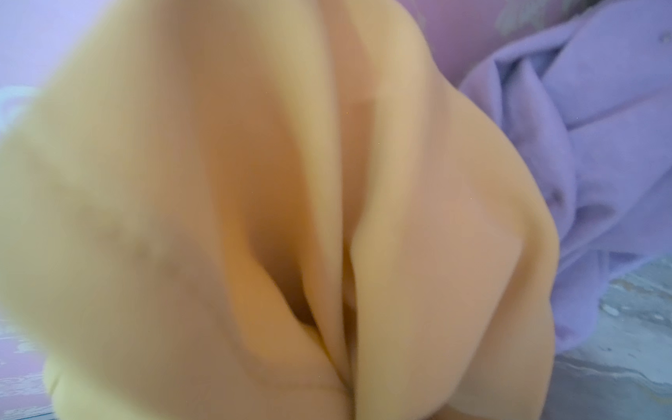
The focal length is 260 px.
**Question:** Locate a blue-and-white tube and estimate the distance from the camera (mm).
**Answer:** I can't tell, because I don't see any blue-and-white tube.

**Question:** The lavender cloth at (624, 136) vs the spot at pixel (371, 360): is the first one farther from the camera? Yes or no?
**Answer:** yes

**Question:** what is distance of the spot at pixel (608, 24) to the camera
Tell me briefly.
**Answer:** That's 92 mm.

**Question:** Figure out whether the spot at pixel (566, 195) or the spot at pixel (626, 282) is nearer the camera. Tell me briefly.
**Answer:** the spot at pixel (566, 195)

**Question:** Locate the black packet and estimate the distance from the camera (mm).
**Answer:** I can't tell, because I don't see any black packet.

